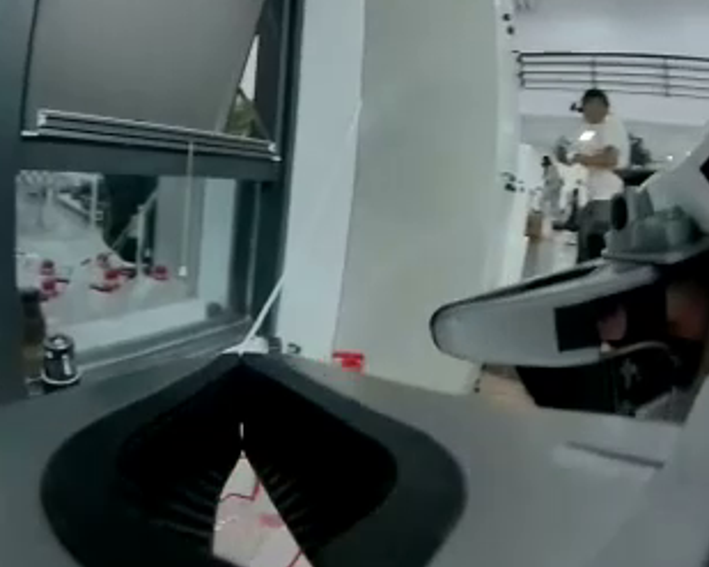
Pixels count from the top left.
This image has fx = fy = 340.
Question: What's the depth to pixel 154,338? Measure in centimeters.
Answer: Maybe 106.5 centimeters.

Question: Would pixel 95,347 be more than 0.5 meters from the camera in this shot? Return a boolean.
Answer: True

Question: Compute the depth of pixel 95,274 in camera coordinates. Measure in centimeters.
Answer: Close to 91.7 centimeters.

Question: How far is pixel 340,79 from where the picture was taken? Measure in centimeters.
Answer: 102.9 centimeters.

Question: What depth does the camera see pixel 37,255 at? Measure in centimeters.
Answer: It's about 71.4 centimeters away.

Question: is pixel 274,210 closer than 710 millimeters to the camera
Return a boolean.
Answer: False

